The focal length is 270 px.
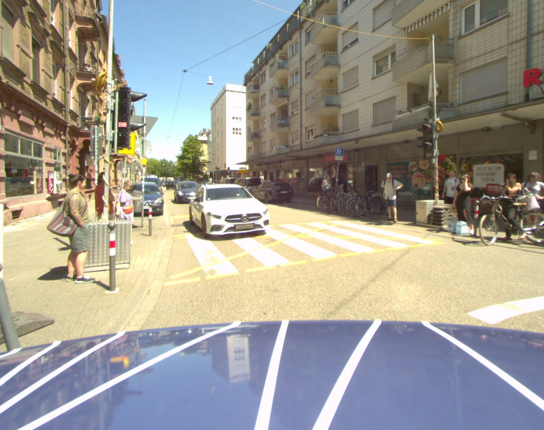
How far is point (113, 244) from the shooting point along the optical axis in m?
4.54

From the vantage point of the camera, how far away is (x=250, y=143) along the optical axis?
35770mm

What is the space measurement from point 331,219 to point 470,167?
608 cm

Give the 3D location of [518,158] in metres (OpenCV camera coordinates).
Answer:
(8.82, -2.02, 9.14)

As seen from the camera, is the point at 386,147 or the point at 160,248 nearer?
the point at 160,248

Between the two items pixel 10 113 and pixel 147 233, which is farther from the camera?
pixel 10 113

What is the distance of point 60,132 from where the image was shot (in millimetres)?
14533

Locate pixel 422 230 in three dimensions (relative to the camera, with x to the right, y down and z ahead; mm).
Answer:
(4798, 469, 8526)

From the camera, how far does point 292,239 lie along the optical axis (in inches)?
306

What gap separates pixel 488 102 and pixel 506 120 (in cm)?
174

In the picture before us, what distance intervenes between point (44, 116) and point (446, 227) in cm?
1651

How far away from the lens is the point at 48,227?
12.2ft

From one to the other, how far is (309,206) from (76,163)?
15.3 m

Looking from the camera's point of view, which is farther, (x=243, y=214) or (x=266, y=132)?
(x=266, y=132)

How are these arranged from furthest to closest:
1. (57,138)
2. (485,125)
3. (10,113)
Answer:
(57,138) > (10,113) > (485,125)

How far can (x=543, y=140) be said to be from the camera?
835 centimetres

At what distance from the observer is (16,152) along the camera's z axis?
38.4 ft

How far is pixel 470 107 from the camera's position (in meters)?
9.98

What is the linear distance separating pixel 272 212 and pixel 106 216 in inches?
341

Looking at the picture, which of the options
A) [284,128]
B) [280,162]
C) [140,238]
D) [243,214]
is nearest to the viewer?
[243,214]

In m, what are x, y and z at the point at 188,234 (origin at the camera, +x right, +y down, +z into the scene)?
(-2.61, 0.59, 9.00)

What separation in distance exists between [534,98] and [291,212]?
1047 cm

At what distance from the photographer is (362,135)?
15.8m
